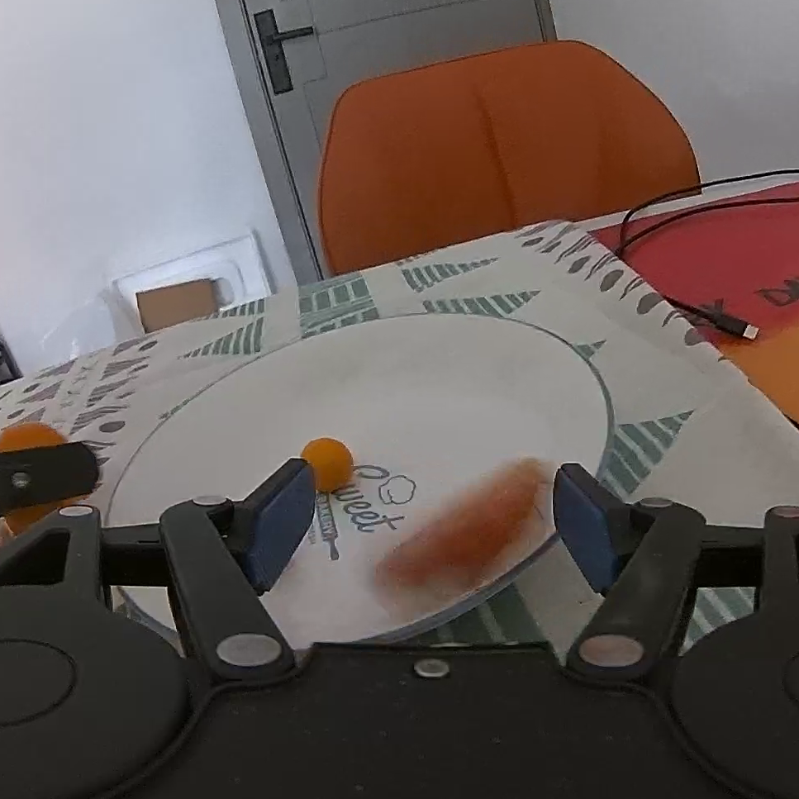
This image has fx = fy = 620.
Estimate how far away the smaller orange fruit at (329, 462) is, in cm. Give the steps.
Real size ~ 2.3 cm
Opposite edges: (317, 439), (341, 486)
Size in the image = sqrt((341 - 317)**2 + (486 - 439)**2) = 53 px
Distance from the camera = focal length * real size / size in the image = 620 * 2.3 / 53 = 26.9 cm
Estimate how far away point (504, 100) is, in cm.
76.2
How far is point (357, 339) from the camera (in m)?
0.318
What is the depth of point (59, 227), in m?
1.554
